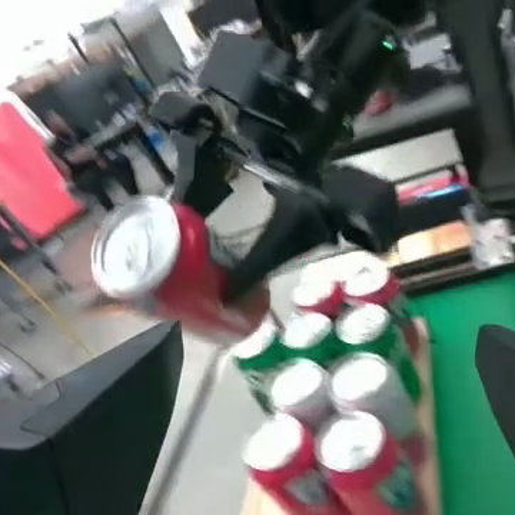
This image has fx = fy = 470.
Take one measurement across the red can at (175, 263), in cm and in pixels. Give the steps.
Physical span: about 11.6 cm
Endpoints: (97, 231), (269, 302)
Span in pixels = sqrt((269 - 97)^2 + (302 - 231)^2) = 186 px
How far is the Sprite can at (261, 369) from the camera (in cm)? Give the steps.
Physical span: about 5.6 cm
Endpoints: (245, 378), (287, 356)
Span in pixels = sqrt((287 - 245)^2 + (378 - 356)^2) = 47 px
Depth = focal length * physical span / span in pixels = 470 * 5.6 / 47 = 56.0 cm
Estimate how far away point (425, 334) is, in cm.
59.7
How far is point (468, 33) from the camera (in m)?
0.534
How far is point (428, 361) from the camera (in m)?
0.568
